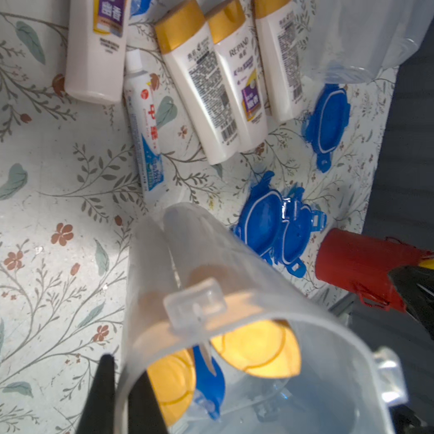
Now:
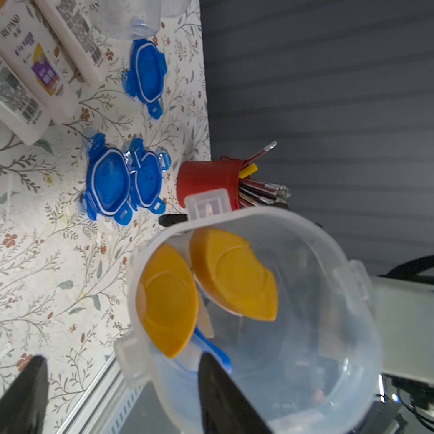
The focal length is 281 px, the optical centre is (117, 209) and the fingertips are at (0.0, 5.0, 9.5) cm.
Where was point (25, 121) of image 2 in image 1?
[221, 140]
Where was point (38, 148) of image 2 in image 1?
[212, 169]
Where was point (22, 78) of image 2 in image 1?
[232, 98]
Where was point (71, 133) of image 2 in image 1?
[242, 163]
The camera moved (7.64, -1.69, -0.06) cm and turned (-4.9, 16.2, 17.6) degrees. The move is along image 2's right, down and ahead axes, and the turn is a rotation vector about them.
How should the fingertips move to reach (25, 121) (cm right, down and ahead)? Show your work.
In image 1: (221, 140)
Lens distortion: small
With the camera's turn undone = (221, 140) rotated by (4.9, -16.2, -17.6) degrees = (112, 102)
Parallax in x = 112 - 25 = 87 px
Pixels from centre = 112 - 117 = -5 px
Depth = (focal length * move right - pixels from centre * move ahead) / parallax = (281 * 7.64 - (-5) * (-0.06)) / 87 = (2146.84 - 0.3) / 87 = 2146.54 / 87 = 24.7 cm
Right of the camera: about -8.1 cm
Down from the camera: about -7.2 cm
Offset = (right, down, depth) - fingertips = (-8.1, -7.2, 24.7) - (0.0, 5.0, 9.5) = (-8.1, -12.2, 15.2) cm
Between the fingers? no
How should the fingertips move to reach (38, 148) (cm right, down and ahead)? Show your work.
In image 1: (212, 169)
Lens distortion: small
With the camera's turn undone = (212, 169) rotated by (4.9, -16.2, -17.6) degrees = (112, 132)
Parallax in x = 112 - 38 = 74 px
Pixels from centre = 112 - 117 = -5 px
Depth = (focal length * move right - pixels from centre * move ahead) / parallax = (281 * 7.64 - (-5) * (-0.06)) / 74 = (2146.84 - 0.3) / 74 = 2146.54 / 74 = 29.0 cm
Right of the camera: about -8.2 cm
Down from the camera: about -5.9 cm
Offset = (right, down, depth) - fingertips = (-8.2, -5.9, 29.0) - (0.0, 5.0, 9.5) = (-8.2, -10.9, 19.5) cm
Between the fingers? no
